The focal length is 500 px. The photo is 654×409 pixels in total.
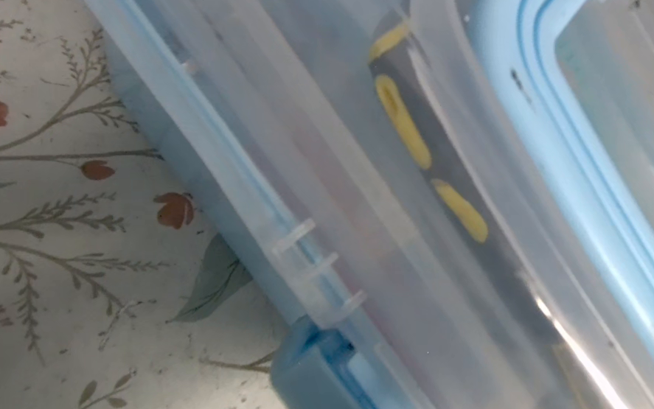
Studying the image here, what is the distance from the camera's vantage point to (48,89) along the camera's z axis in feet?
0.601

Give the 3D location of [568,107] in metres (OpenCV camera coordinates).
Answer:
(0.044, -0.017, 0.084)

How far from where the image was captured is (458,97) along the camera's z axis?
8.3 cm

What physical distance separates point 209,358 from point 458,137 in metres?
0.126

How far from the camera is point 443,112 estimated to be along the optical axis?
84 millimetres

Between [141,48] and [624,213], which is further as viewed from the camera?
[141,48]

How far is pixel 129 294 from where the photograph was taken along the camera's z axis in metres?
0.178

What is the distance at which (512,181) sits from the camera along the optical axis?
82 millimetres

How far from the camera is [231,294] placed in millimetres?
186

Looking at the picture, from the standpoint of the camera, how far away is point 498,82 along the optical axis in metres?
0.079

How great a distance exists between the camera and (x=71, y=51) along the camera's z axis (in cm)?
18.7

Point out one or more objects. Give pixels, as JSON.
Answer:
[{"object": "clear lid", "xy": [290, 39]}, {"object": "blue latch", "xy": [321, 399]}]

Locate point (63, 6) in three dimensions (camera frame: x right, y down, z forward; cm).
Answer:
(-8.2, -6.2, 18.9)

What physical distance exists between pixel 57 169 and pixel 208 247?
0.048 meters

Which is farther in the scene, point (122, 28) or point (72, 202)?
point (72, 202)

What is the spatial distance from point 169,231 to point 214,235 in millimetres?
14

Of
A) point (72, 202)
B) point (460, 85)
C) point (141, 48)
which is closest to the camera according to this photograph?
point (460, 85)

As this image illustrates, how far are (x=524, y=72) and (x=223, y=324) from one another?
0.444 feet
